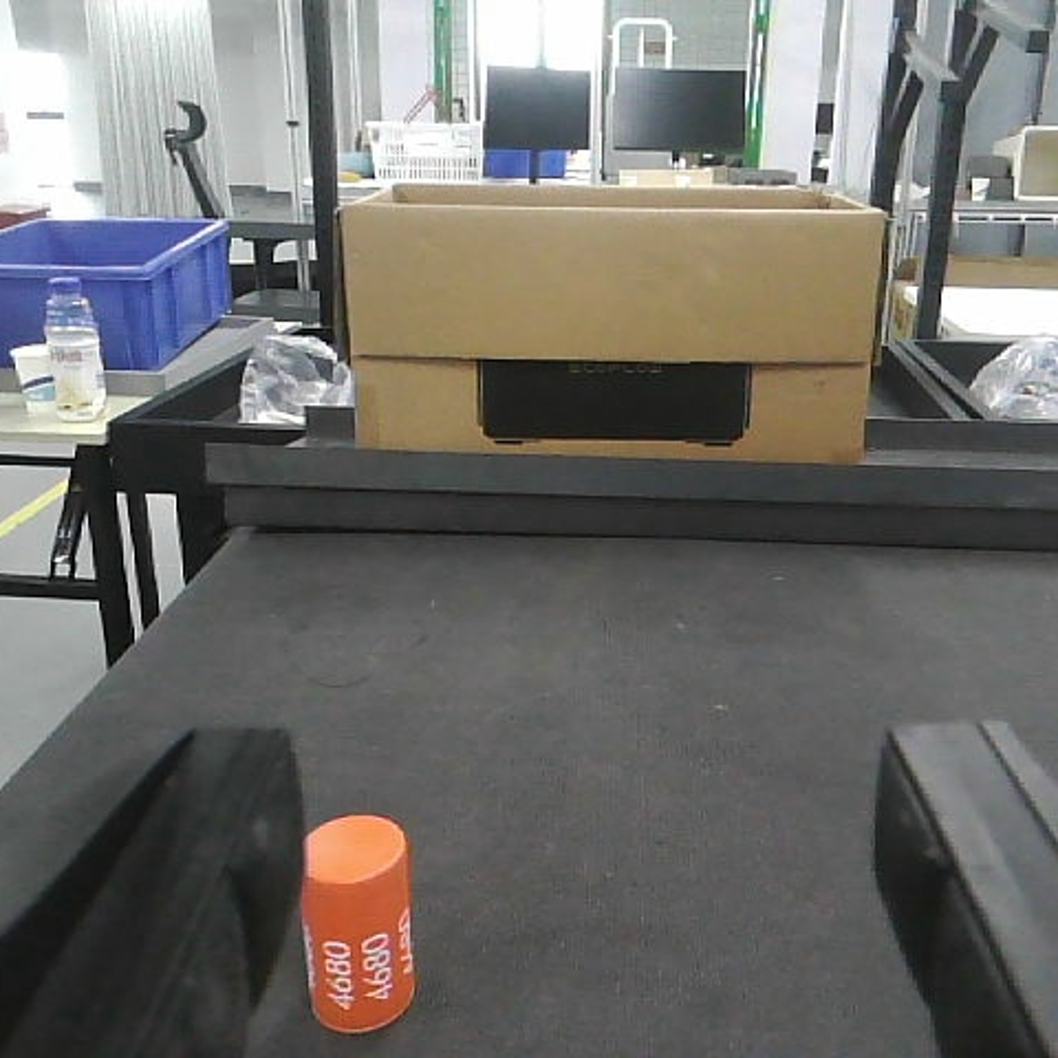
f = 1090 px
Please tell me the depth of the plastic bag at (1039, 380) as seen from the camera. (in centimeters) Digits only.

170.6

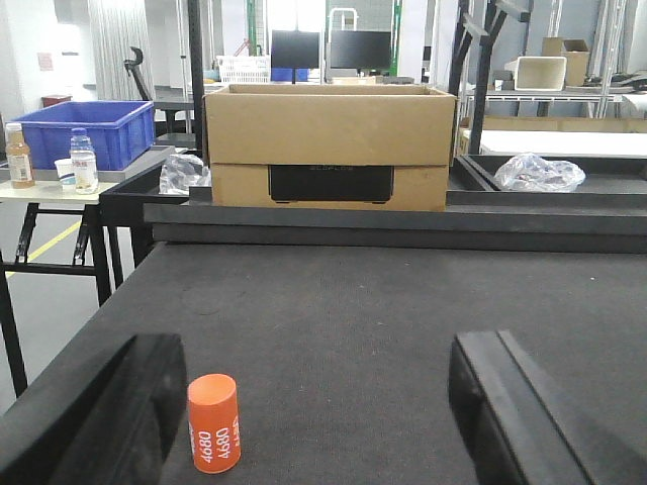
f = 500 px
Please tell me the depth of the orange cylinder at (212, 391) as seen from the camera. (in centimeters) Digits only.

46.2

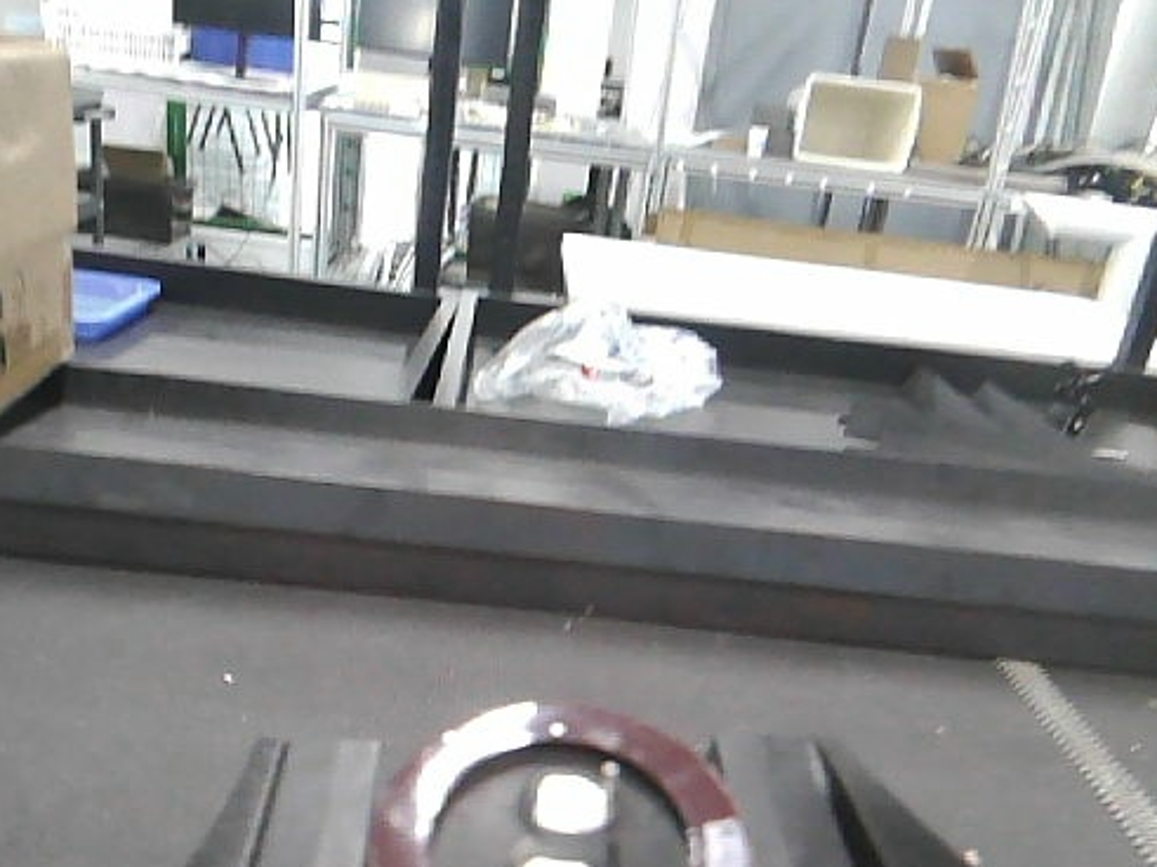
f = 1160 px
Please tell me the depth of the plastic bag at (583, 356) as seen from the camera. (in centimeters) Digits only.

146.6

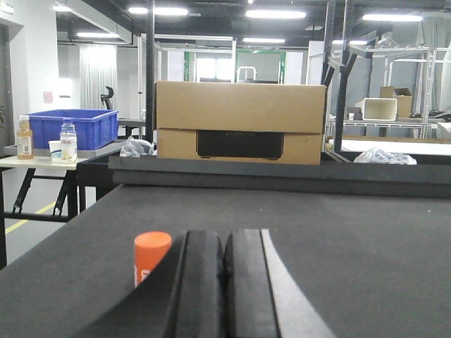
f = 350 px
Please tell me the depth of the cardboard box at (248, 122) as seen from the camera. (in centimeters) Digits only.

96.3

